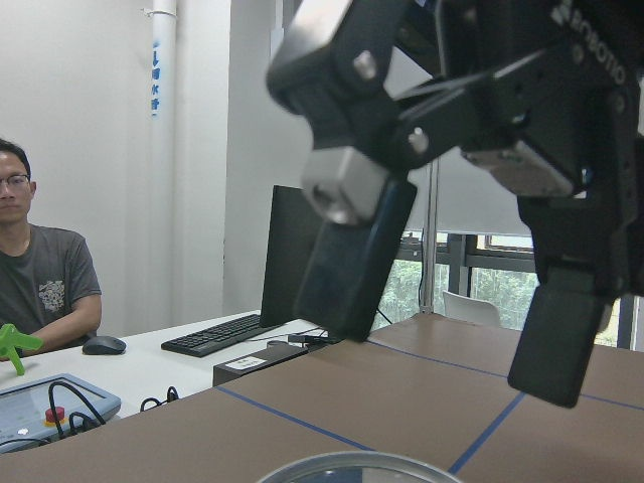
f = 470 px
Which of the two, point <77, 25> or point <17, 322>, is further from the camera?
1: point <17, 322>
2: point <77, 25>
2
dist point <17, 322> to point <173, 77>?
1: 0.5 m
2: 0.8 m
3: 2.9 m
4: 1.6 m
4
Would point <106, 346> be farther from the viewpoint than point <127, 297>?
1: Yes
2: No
2
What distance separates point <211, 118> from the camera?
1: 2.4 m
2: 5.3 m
1
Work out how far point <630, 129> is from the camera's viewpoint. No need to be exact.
0.2 m
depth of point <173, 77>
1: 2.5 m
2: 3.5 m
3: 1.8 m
1
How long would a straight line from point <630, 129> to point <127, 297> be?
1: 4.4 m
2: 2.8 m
2
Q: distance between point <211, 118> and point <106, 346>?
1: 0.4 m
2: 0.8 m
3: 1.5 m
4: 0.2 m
3
